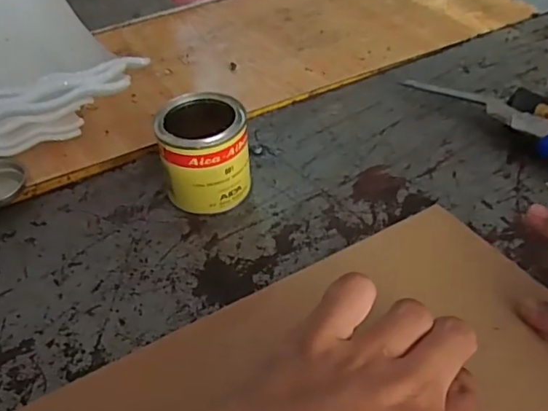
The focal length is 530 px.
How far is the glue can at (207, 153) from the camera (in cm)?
34.0
